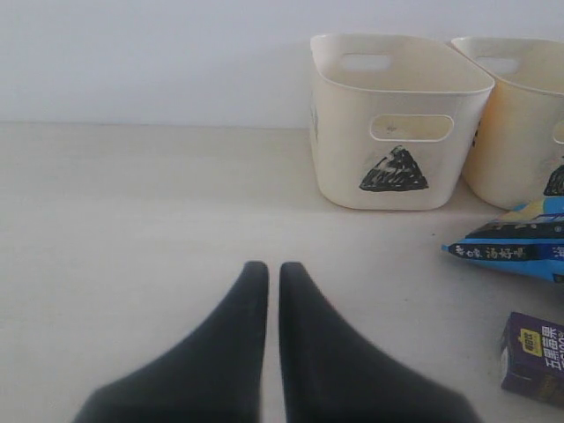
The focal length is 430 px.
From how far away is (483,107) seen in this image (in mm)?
418

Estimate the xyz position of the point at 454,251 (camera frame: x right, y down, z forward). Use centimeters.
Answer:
(15.4, 5.2, 38.5)

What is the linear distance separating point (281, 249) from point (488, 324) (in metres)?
0.18

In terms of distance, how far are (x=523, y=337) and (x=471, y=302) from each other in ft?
0.24

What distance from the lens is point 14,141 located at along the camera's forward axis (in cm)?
60.4

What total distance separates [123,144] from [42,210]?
0.17 m

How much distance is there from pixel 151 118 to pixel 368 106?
38.1 cm

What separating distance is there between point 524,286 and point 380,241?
5.03 inches

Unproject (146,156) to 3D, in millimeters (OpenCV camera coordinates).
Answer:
(-176, -47, 575)

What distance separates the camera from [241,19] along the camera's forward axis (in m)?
0.58

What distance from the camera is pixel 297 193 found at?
1.653 feet

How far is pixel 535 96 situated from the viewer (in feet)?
1.33

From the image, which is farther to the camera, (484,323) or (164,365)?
(484,323)

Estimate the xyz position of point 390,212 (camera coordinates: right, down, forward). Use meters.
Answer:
(0.121, 0.023, 0.475)

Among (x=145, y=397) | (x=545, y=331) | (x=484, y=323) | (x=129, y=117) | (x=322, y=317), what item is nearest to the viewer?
(x=145, y=397)

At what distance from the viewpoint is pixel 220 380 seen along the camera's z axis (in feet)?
0.20

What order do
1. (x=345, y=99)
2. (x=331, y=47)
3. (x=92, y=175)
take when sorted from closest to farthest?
1. (x=345, y=99)
2. (x=92, y=175)
3. (x=331, y=47)

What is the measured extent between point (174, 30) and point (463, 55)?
37.1 cm

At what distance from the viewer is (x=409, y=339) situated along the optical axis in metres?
0.33

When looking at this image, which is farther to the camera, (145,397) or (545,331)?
(545,331)

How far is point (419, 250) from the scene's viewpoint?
0.42 metres

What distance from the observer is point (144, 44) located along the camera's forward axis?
0.60 m

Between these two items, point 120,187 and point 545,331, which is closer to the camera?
point 545,331
